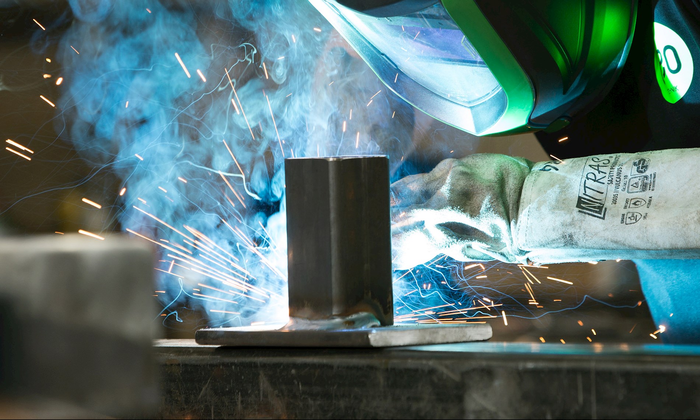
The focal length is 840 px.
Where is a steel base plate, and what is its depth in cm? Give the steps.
Pixel: (342, 336)
Opposite edges: (195, 336), (490, 334)
Apparent size = sqrt((490 - 195)**2 + (336 - 334)**2) = 295 px
Actual size ~ 23.0 cm
Distance from the camera = focal length * actual size / apparent size = 840 * 23.0 / 295 = 65.5 cm
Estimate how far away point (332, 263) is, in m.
0.68
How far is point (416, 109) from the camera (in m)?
0.91
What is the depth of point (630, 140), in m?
0.84
